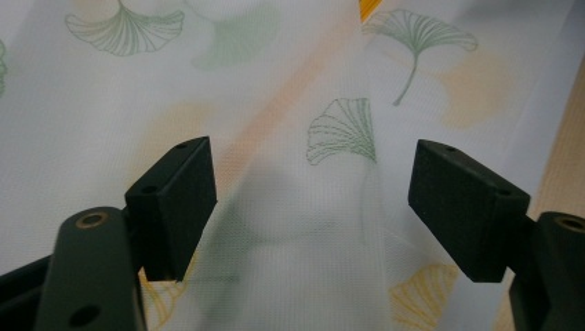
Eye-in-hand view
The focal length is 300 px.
Pixel (523, 185) lies at roughly 12 centimetres from the camera.
Subtracting the depth of pixel (382, 304) from that of pixel (513, 135) gives 3 centimetres.
The actual distance between pixel (513, 135) and pixel (77, 24) is close to 22 centimetres.
Out of pixel (233, 290) and pixel (454, 36), the one further from the camera is pixel (454, 36).
Comparing pixel (77, 24) and pixel (395, 131), the more distant object is pixel (77, 24).
